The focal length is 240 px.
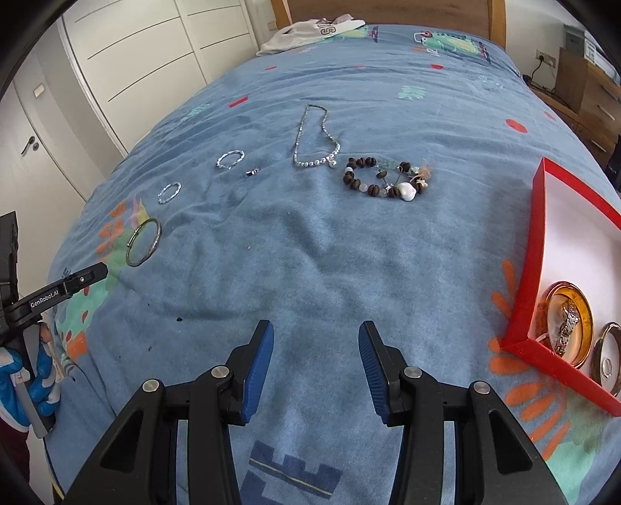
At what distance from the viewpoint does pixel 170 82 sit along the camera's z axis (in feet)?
2.77

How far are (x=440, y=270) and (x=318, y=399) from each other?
117 millimetres

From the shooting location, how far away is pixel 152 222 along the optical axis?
26.1 centimetres

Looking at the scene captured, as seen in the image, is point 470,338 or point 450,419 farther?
point 470,338

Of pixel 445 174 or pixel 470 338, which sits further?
pixel 445 174

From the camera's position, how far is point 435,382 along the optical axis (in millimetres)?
69

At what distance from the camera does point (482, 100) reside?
30.3 centimetres

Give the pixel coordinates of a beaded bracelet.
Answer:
(385, 179)

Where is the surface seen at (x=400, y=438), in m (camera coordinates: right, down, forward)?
(0.049, 0.102, 0.107)

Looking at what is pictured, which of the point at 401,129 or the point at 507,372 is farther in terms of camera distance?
the point at 401,129

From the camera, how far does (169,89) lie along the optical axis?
856mm

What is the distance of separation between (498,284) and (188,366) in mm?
242

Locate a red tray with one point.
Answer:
(534, 232)

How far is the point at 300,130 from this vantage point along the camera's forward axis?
27.7 cm

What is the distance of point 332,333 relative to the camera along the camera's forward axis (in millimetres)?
146

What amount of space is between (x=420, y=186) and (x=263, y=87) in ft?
1.56

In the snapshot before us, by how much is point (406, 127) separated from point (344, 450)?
1.083 feet

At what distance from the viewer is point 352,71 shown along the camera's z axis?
1.395 ft

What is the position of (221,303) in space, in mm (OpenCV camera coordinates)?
(-75, 31, 177)
